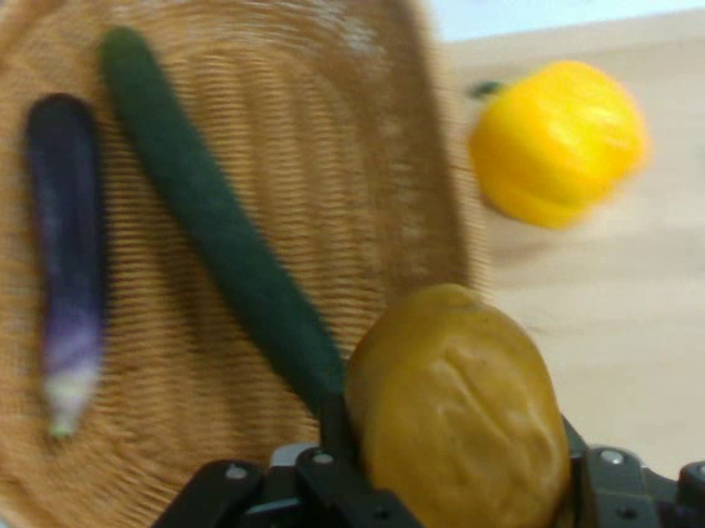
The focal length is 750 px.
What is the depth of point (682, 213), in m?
0.401
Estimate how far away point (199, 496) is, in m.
0.124
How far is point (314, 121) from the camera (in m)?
0.444
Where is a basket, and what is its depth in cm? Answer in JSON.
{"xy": [345, 150], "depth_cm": 43.5}
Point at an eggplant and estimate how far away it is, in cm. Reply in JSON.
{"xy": [68, 247], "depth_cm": 40.8}
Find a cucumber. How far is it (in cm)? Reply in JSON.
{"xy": [217, 215], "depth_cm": 37.8}
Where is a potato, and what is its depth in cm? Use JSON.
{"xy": [457, 414], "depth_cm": 13.9}
